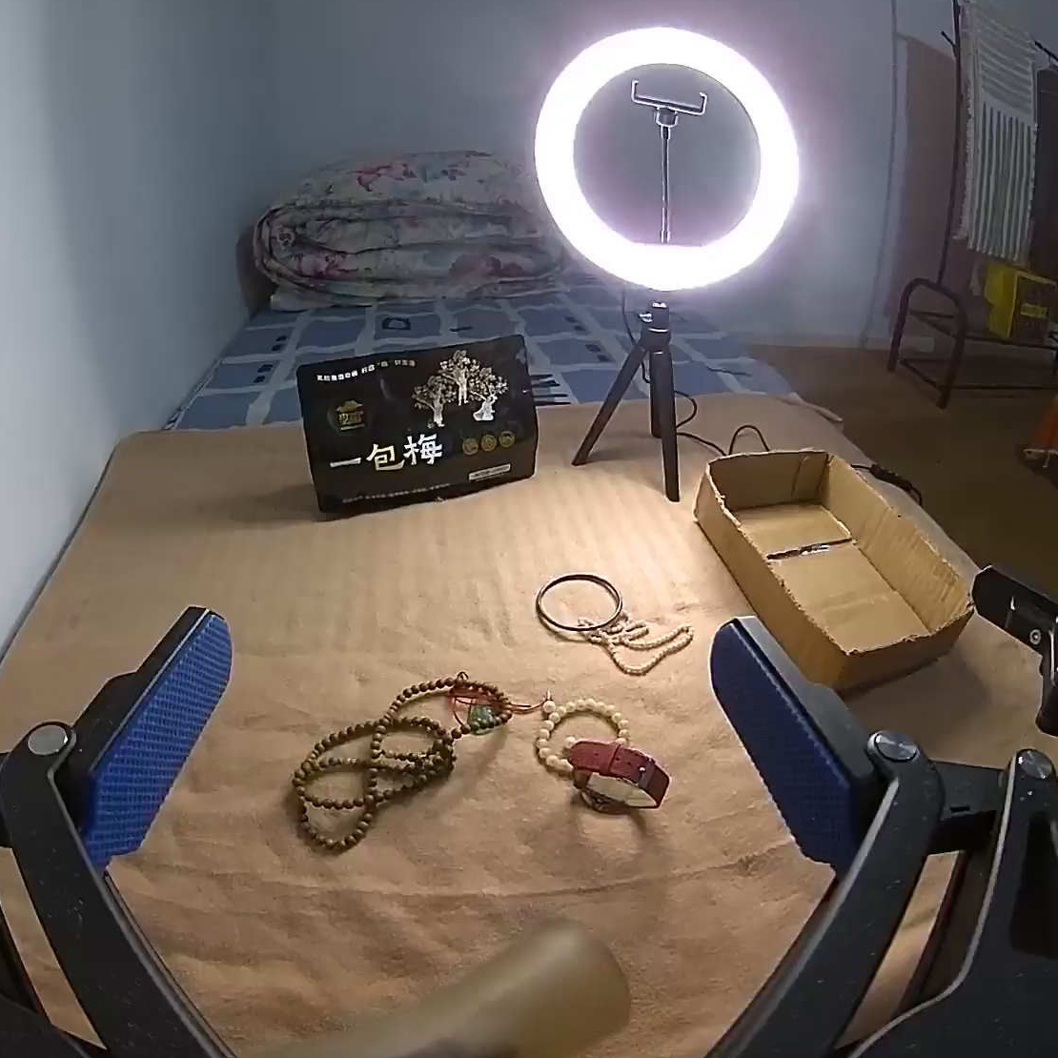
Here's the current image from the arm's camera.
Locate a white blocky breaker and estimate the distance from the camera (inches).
not visible

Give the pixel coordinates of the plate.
can't see any plate

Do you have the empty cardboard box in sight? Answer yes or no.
yes

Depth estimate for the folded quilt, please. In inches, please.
48.4

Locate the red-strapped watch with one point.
(621, 775)

